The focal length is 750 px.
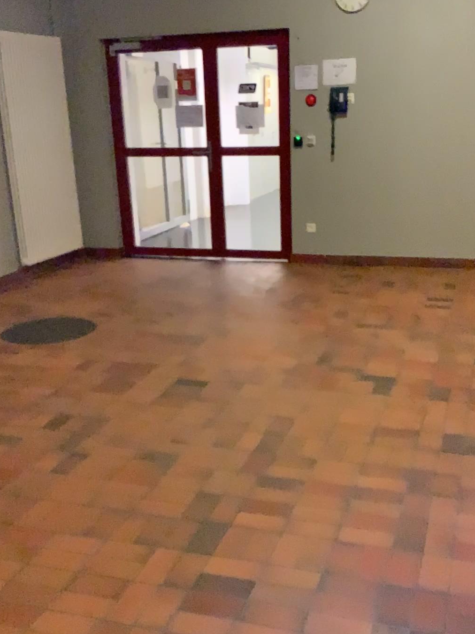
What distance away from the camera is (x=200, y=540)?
2.73m

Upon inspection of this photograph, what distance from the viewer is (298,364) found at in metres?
4.53

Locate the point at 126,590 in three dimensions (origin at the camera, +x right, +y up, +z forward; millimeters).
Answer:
(-364, -893, 2448)

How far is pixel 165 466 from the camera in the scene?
10.8 feet

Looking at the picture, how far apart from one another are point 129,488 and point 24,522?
0.45m

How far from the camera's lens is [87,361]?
15.4 ft

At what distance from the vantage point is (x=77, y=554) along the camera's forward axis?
8.72 ft

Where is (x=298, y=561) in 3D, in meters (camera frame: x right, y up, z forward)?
(0.21, -0.85, 2.58)

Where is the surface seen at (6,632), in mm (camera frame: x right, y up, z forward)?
(-698, -953, 2267)

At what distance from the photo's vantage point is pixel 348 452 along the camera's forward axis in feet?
11.1

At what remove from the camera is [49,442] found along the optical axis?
359cm

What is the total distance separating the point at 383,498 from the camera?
297 cm

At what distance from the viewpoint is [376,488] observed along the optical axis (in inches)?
120
